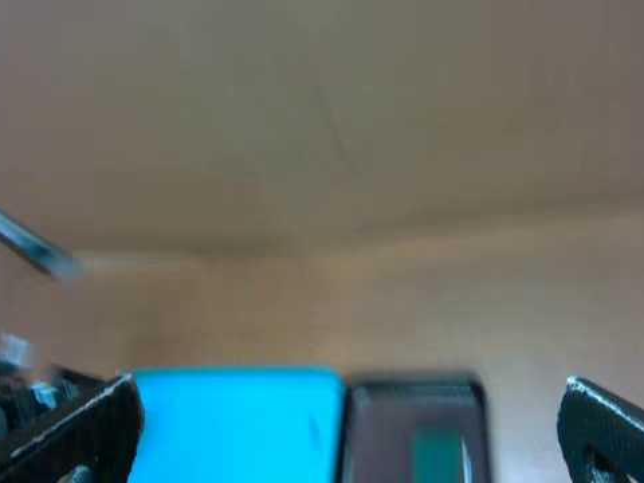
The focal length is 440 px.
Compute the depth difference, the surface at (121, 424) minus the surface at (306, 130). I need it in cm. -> -52.2
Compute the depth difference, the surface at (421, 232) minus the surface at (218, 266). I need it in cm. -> -11.2
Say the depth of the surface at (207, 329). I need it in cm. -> 73.0
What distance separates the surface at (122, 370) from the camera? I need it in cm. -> 74.1
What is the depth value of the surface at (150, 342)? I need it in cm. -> 75.4
